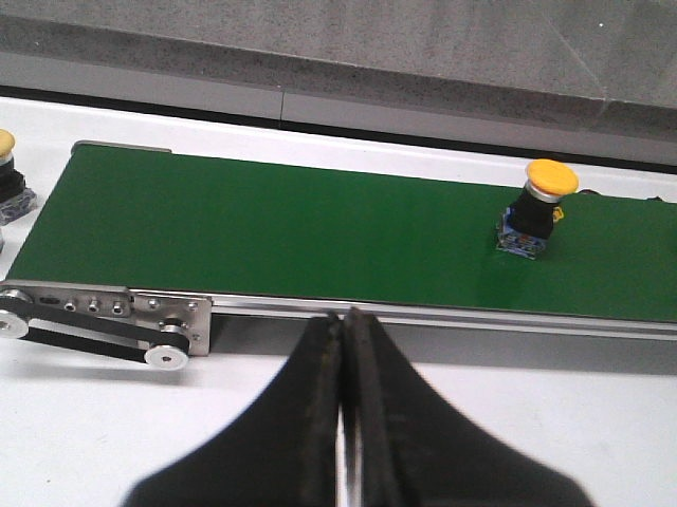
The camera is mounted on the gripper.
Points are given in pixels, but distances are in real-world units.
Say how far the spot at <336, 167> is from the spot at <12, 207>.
313 millimeters
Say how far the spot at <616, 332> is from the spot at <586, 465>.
98 millimeters
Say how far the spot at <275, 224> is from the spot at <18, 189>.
227 millimeters
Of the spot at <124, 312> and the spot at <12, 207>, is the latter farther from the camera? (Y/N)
Y
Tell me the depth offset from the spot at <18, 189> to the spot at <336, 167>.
142 millimeters
